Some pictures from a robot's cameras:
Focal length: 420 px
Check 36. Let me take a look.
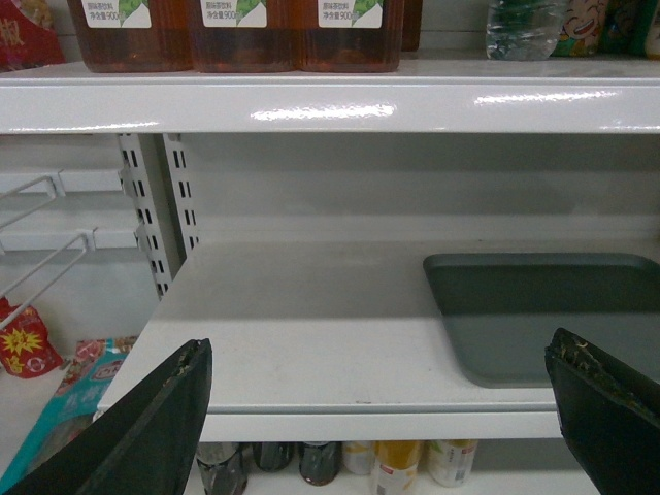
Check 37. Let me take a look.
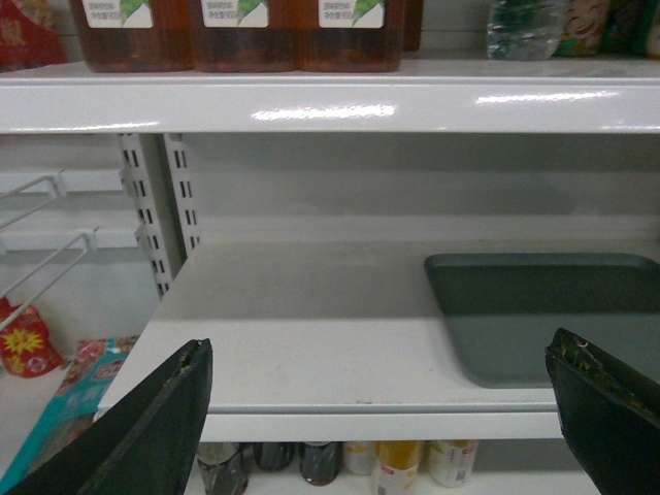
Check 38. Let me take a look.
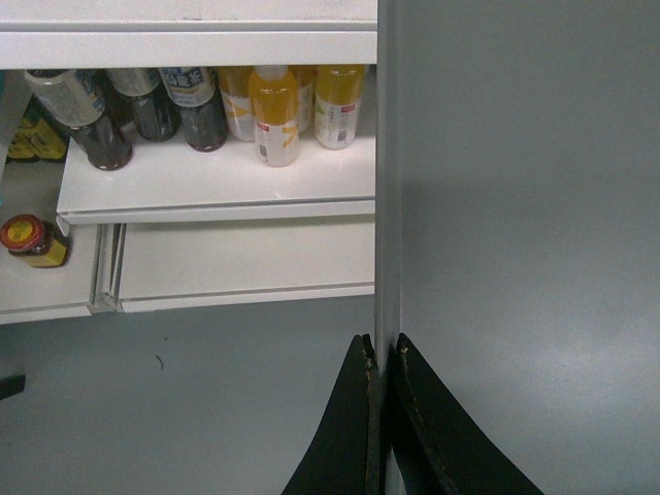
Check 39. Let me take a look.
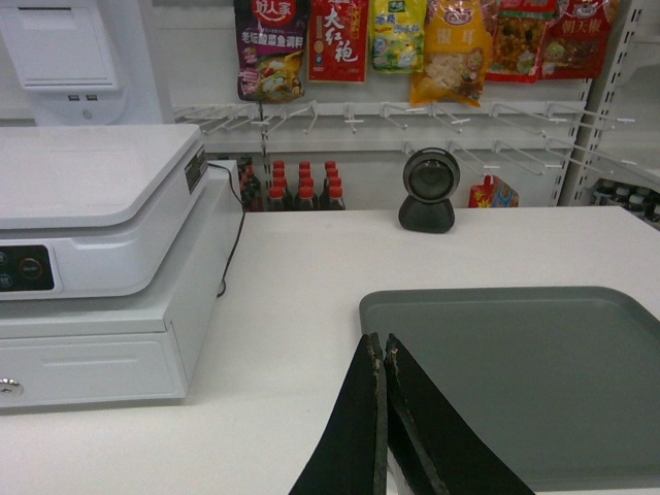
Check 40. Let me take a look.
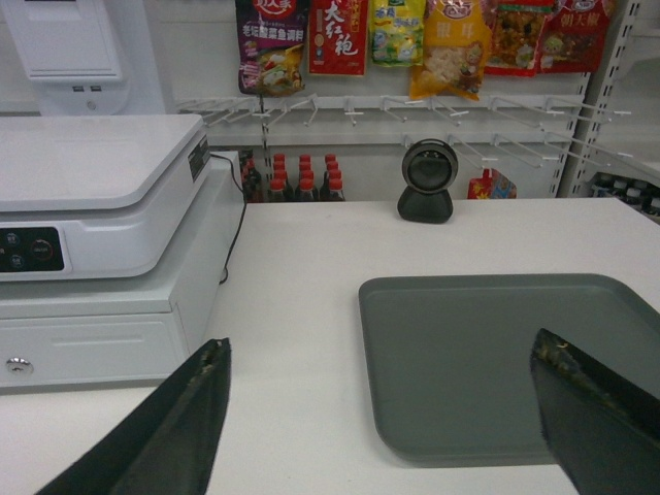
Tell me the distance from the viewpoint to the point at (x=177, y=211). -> 41.9 cm
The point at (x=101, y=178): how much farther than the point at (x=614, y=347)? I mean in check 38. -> 49.9 cm
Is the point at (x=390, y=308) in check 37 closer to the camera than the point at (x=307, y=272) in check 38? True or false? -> true
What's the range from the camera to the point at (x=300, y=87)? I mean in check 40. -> 102.4 cm
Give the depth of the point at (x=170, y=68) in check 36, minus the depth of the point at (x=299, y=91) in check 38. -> -24.7 cm
